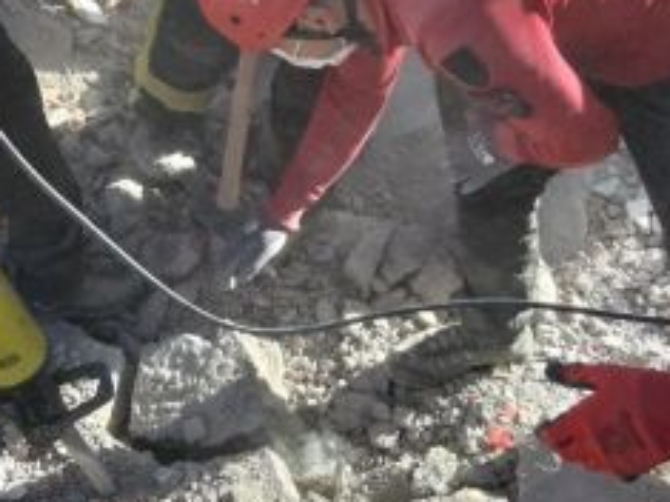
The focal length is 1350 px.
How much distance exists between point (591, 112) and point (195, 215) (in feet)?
5.94

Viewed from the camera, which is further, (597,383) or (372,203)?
(372,203)

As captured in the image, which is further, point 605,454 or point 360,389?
point 360,389

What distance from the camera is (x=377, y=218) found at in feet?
15.9

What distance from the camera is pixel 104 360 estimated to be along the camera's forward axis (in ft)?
13.8

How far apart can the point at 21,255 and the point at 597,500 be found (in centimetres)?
193

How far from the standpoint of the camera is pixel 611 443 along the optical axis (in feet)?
9.72

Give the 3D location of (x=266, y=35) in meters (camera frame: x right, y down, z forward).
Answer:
(-0.17, -0.53, 3.31)

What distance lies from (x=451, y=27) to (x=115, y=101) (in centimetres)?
233

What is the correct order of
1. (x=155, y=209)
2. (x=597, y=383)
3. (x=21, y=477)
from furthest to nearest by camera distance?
(x=155, y=209) → (x=21, y=477) → (x=597, y=383)

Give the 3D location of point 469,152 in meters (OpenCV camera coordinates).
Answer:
(0.39, -0.29, 4.03)

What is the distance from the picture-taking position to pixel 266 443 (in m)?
4.14

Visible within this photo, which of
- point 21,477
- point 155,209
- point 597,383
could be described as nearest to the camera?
point 597,383

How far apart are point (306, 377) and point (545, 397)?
0.75 m

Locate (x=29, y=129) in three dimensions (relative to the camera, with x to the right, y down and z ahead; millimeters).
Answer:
(-966, -382, 4185)

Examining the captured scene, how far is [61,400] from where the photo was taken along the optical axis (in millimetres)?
3904

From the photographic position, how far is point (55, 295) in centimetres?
439

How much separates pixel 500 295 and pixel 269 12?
1.41m

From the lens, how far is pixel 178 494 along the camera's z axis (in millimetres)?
3914

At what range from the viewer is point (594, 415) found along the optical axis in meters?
2.96

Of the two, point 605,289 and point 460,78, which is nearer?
point 460,78

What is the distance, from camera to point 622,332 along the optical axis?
454 centimetres

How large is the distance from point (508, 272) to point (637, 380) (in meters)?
1.36
